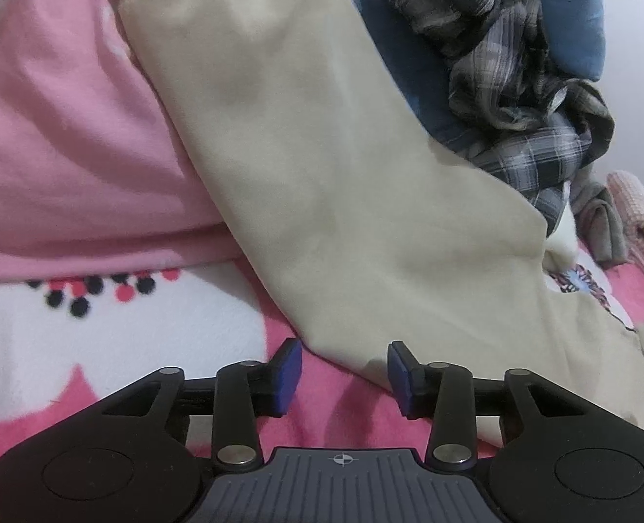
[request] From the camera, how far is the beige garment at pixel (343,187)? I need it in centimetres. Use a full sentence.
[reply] Looking through the camera, the beige garment at pixel (343,187) is about 18.9 cm away.
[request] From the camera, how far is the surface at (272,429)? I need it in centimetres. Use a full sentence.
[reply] Looking through the camera, the surface at (272,429) is about 14.1 cm away.
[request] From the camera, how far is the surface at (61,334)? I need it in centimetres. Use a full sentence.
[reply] Looking through the camera, the surface at (61,334) is about 12.9 cm away.
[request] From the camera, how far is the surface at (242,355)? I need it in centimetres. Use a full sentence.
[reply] Looking through the camera, the surface at (242,355) is about 16.0 cm away.
